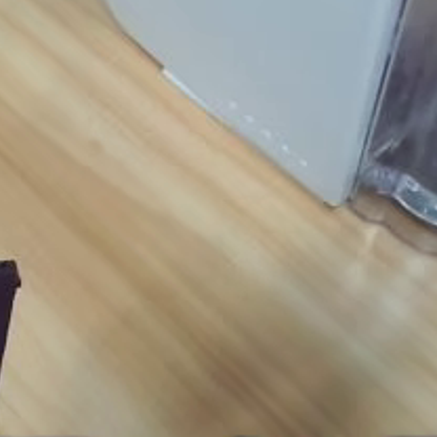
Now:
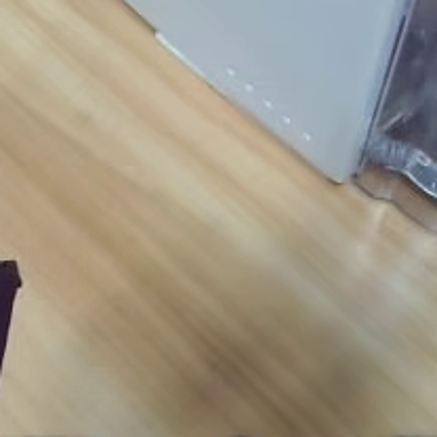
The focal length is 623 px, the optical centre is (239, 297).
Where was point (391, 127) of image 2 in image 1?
[381, 154]
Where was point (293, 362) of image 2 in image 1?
[291, 374]
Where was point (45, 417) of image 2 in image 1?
[53, 421]
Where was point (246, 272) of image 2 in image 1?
[247, 289]
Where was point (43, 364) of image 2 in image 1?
[55, 375]
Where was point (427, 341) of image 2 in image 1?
[417, 354]
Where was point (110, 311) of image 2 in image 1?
[119, 326]
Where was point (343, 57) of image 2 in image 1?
[335, 91]
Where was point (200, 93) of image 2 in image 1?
[204, 124]
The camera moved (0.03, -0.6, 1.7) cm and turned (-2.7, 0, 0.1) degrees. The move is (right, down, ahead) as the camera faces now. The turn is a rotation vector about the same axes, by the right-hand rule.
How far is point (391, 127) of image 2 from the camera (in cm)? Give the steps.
In image 1: (381, 154)
Lens distortion: small
Without the rotation = (381, 154) rotated by (2.7, 0, -0.1) degrees = (382, 122)
Parallax in x = 382 − 391 = -9 px, too small to triangulate
Depth ≈ 24.1 cm
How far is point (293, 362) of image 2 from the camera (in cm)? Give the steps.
In image 1: (291, 374)
Lens distortion: small
Without the rotation = (291, 374) rotated by (2.7, 0, -0.1) degrees = (291, 344)
Parallax in y = 344 − 362 = -18 px
Pixels from centre = 344 − 297 = 47 px
Depth = (focal length × move down − pixels from centre × move ahead) / parallax = (623 × (-0.6) − 47 × 1.7) / (-18) = (-373.8 − 79.9) / (-18) = -453.7 / (-18) = 25.2 cm
